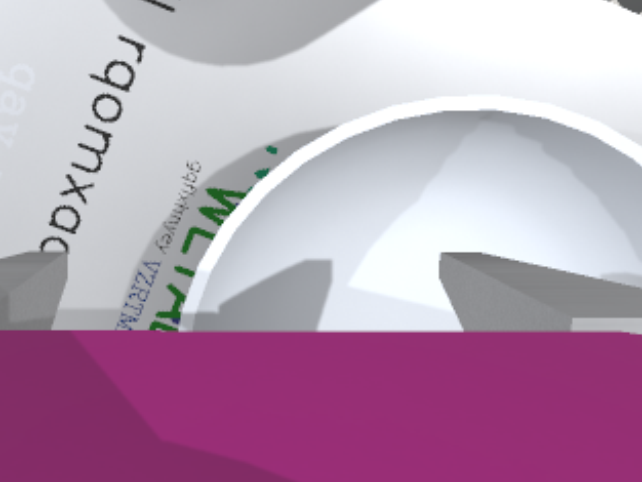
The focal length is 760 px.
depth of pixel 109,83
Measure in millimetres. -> 179 mm
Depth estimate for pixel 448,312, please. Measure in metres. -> 0.204 m
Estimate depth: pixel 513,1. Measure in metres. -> 0.186 m
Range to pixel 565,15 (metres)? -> 0.188 m
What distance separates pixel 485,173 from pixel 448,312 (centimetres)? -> 3.8 cm
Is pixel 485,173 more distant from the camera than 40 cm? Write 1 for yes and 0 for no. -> 0
